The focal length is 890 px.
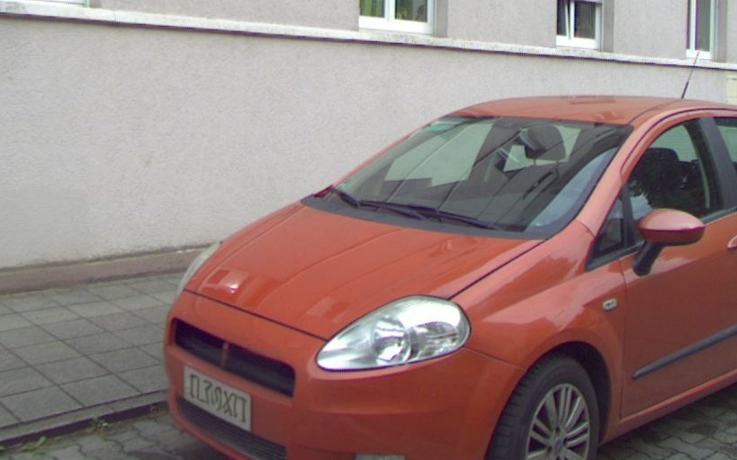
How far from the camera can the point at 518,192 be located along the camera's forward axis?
495 centimetres

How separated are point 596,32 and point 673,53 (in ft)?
4.88

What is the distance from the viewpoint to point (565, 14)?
10.3 meters

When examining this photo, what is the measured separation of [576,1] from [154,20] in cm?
583

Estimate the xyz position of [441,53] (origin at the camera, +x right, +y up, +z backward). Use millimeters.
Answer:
(696, 1626, -8443)

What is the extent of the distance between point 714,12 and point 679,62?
5.42ft

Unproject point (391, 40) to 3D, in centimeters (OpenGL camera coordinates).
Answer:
(20, 164, -790)

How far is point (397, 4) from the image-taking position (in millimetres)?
8812

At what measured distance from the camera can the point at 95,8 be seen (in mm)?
5845

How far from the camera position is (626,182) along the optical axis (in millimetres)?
3602

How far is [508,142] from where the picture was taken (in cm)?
514

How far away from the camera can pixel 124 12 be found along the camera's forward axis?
5997mm

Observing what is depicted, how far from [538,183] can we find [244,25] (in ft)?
9.51

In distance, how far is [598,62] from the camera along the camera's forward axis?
10.4m

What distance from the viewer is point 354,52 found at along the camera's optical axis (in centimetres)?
764

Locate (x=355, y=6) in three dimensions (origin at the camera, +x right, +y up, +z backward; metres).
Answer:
(-0.12, 1.86, -7.57)
